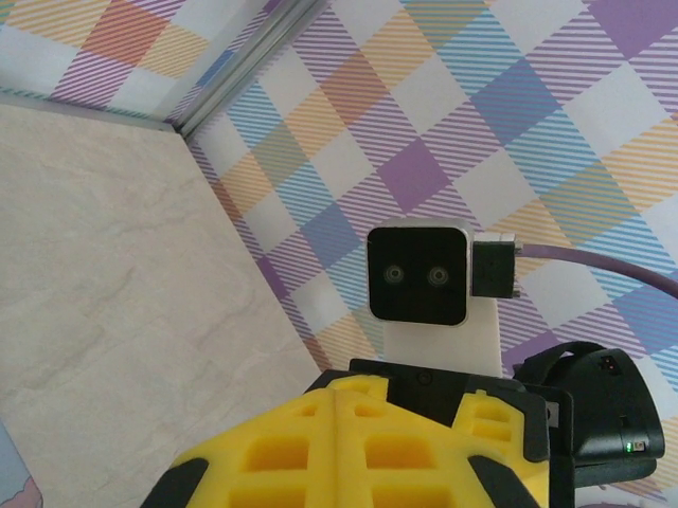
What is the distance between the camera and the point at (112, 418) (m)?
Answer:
0.398 m.
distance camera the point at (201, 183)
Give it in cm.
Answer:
Around 72.9 cm.
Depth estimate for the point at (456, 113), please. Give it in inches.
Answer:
It's about 24.6 in away.
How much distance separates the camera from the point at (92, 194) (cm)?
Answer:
The camera is 52.7 cm from the point at (92, 194).
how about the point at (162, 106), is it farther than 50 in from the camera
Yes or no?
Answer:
no
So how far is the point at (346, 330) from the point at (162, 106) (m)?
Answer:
Looks like 0.518 m.
